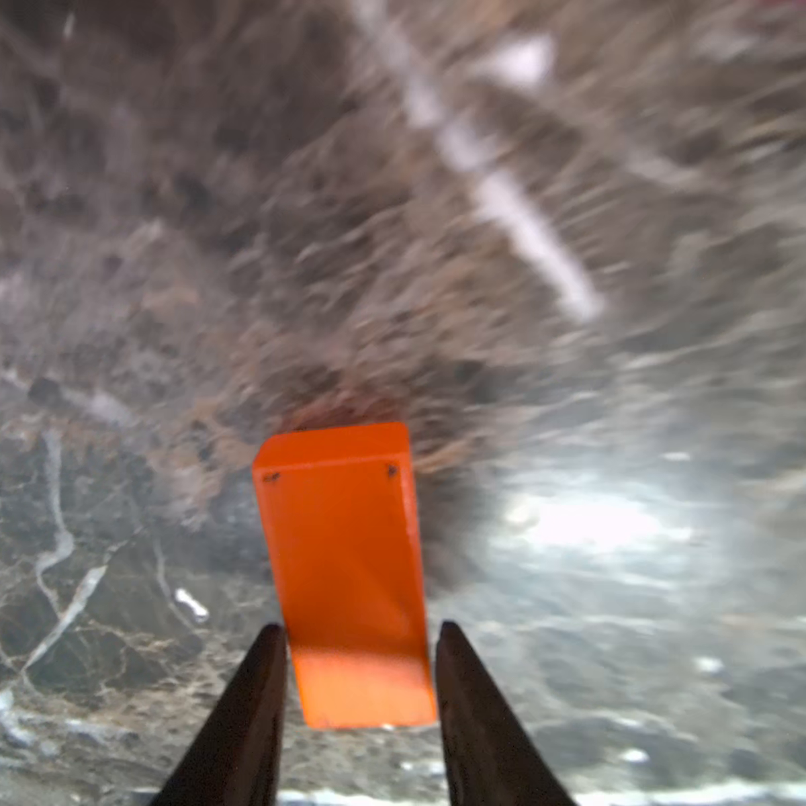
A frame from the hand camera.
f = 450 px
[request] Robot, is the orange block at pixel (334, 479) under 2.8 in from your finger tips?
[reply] Yes.
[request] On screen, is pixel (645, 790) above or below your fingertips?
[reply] Below.
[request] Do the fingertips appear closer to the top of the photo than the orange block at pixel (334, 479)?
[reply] No.
